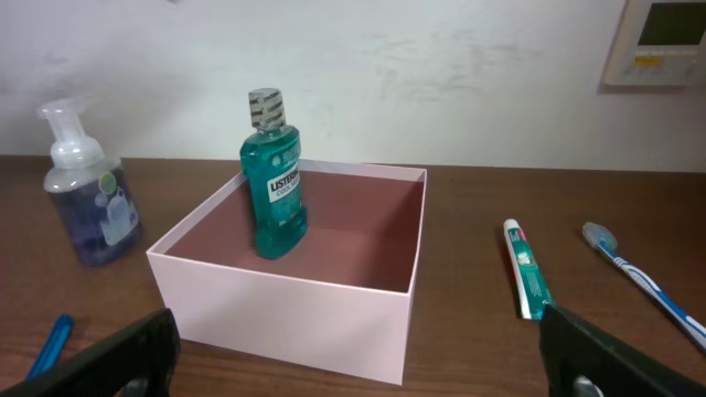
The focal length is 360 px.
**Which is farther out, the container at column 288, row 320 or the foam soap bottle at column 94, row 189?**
The foam soap bottle

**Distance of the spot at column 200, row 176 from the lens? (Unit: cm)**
Roughly 59.2 cm

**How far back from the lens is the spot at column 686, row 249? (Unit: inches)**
Roughly 16.0 in

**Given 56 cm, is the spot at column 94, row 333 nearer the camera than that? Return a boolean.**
True

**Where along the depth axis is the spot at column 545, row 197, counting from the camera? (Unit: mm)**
Roughly 519 mm

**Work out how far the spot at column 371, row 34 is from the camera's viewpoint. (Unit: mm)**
Roughly 532 mm

